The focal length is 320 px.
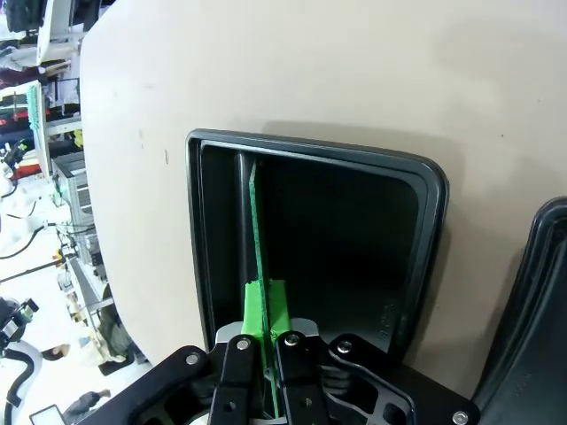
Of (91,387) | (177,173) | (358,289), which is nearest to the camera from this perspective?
(358,289)

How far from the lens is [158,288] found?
354mm

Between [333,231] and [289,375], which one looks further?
[333,231]

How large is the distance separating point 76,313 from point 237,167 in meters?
2.272

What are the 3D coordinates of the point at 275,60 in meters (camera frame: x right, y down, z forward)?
(-0.004, -0.080, 0.147)

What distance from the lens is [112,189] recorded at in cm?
39.9

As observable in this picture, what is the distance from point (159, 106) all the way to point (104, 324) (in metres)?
2.559

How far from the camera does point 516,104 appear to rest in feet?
0.265

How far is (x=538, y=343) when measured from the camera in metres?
0.088

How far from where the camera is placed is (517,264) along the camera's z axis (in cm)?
9.3

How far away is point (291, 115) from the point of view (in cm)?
15.0

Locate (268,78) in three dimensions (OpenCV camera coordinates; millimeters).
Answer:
(-8, -73, 154)

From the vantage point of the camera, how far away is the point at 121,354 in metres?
2.251

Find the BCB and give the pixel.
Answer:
(255, 222)

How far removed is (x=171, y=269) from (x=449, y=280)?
0.866 feet

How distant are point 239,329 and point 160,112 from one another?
0.660 ft

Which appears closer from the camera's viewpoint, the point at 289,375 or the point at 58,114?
the point at 289,375

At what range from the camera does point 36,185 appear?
85.40 inches
